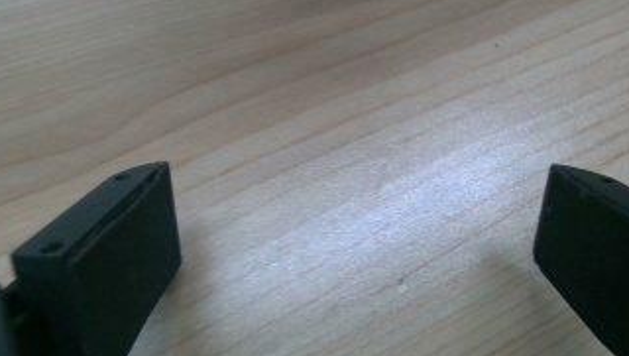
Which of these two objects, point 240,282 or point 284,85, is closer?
point 240,282

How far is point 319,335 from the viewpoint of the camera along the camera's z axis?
0.095 meters

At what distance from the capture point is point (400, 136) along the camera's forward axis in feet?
0.392

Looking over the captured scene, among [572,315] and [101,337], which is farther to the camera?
[572,315]

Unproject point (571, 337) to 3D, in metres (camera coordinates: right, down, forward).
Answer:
(0.059, 0.037, 0.095)

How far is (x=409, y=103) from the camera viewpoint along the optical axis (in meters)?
0.125

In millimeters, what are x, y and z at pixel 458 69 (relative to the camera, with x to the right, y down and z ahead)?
(45, -33, 131)

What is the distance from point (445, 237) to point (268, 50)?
0.077 metres

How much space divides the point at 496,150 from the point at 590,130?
3.0cm

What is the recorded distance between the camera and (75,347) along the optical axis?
6.4 cm

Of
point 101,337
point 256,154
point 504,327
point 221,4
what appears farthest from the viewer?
point 221,4

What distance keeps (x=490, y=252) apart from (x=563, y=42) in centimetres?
8.0

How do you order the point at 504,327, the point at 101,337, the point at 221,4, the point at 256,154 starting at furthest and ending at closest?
the point at 221,4 > the point at 256,154 > the point at 504,327 > the point at 101,337

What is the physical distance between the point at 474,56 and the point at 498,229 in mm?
58

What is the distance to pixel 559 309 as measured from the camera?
0.321 feet

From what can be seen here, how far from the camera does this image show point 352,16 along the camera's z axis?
0.140 metres

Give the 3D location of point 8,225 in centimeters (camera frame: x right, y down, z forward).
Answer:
(-7.6, 1.2, 10.7)

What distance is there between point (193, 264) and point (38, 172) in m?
0.050

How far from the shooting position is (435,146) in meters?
0.118

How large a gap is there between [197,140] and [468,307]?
0.082 m

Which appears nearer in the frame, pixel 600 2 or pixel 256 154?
pixel 256 154

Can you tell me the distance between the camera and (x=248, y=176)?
114 millimetres

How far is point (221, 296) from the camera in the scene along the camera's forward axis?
9.9 centimetres
